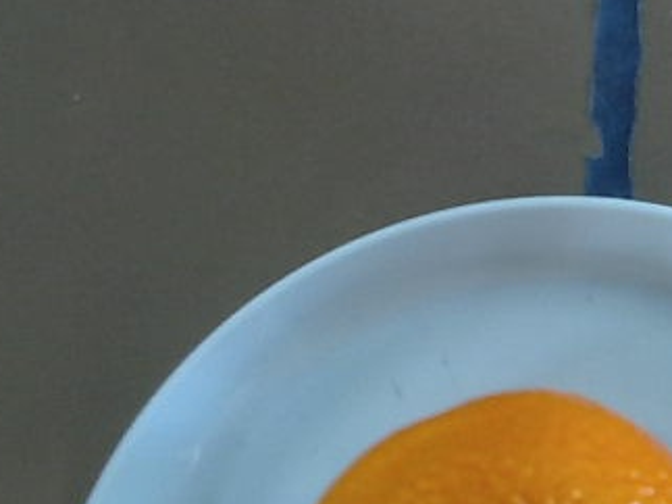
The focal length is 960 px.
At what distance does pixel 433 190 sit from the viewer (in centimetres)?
19.0

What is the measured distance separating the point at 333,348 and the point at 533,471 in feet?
0.162

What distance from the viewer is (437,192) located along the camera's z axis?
190 millimetres

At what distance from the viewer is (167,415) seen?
18.1 centimetres

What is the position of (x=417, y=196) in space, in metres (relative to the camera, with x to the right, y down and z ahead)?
(0.016, -0.011, 0.191)

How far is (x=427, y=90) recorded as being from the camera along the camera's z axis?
0.191 m

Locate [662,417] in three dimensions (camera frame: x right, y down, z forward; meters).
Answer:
(0.060, 0.031, 0.175)

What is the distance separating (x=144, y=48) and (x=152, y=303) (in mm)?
52

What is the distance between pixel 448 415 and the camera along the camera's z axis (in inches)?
6.53

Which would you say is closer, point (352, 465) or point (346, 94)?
point (352, 465)

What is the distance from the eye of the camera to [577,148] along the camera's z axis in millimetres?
185

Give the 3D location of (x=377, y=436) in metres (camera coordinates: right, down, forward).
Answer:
(0.008, 0.035, 0.185)

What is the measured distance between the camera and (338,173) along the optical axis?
19.4 cm

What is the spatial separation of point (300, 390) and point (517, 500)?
0.174ft

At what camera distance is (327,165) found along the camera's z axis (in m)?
0.195

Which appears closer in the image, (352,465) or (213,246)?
(352,465)

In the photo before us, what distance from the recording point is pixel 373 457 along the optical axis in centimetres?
16.6

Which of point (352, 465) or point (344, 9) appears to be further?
point (344, 9)

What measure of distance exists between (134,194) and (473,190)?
0.069m

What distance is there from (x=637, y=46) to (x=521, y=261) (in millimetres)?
51

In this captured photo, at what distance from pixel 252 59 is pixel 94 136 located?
36mm
